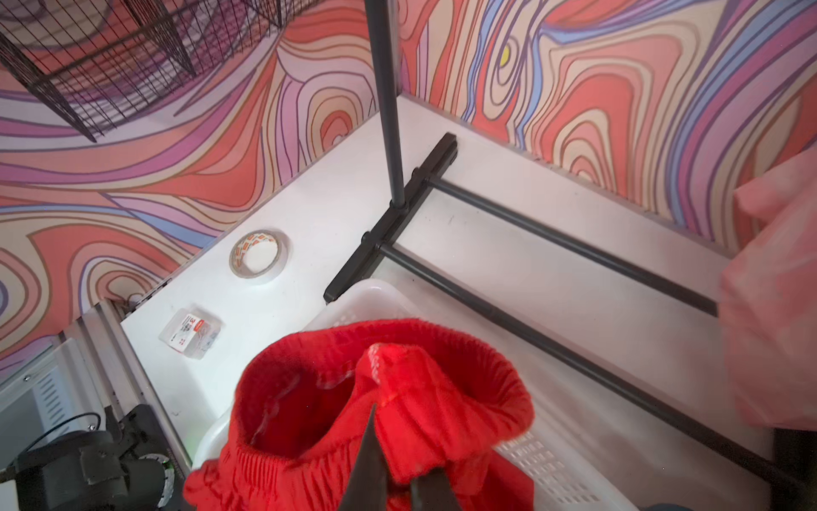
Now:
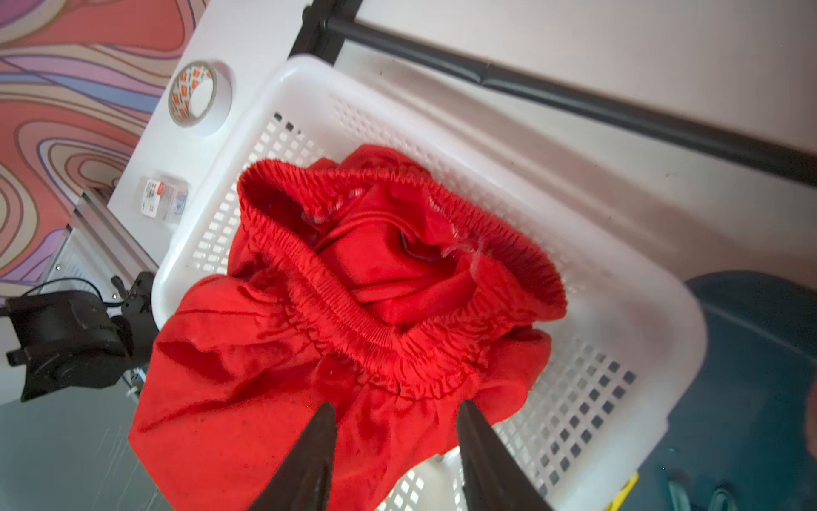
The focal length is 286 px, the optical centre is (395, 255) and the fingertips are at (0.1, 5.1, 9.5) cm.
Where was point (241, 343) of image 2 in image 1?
out of view
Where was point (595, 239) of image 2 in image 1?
[584, 470]
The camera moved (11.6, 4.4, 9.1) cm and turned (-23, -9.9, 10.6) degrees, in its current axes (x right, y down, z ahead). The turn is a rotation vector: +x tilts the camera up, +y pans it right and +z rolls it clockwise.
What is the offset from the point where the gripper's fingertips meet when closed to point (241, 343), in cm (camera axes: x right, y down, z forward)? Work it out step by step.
Same point in image 1: out of view, so can't triangulate
Estimated depth ≈ 20.1 cm
Right of the camera ≈ -10.7 cm
Down from the camera ≈ 5.8 cm
From the fingertips = (right, down, depth) - fingertips = (-10.7, 5.8, 20.1) - (0.1, 5.1, 9.5) = (-10.8, 0.7, 10.6) cm
Between the fingers? no
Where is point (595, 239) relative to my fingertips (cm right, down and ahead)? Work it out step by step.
Same point in image 1: (584, 470)
Lens distortion: small, but non-square pixels can throw off triangulation
Estimated depth ≈ 17.5 cm
Right of the camera = (x - centre x) × depth / focal length = (595 - 395) × 17.5 / 286 = 12.2 cm
Down from the camera = (y - centre y) × depth / focal length = (239 - 255) × 17.5 / 286 = -1.0 cm
From the fingertips = (right, down, depth) - fingertips = (12.2, -1.0, 17.5) - (0.1, 5.1, 9.5) = (12.1, -6.1, 8.0) cm
Between the fingers? no
